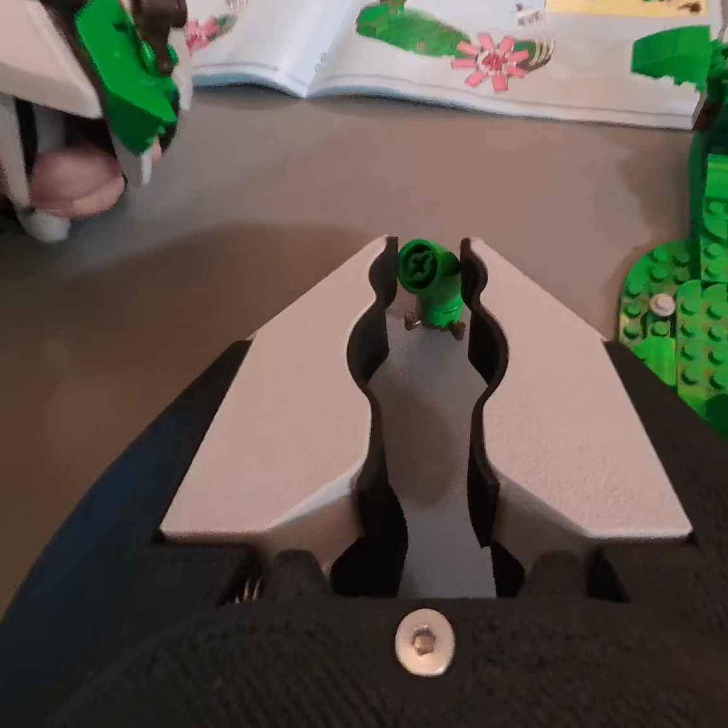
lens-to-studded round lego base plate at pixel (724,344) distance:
146 millimetres
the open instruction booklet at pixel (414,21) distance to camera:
238 millimetres
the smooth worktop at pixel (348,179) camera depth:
217 millimetres
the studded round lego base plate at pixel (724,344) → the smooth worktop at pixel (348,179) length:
157 millimetres
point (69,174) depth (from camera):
193 millimetres
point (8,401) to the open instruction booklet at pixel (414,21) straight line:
244 millimetres
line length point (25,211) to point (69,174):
34 millimetres
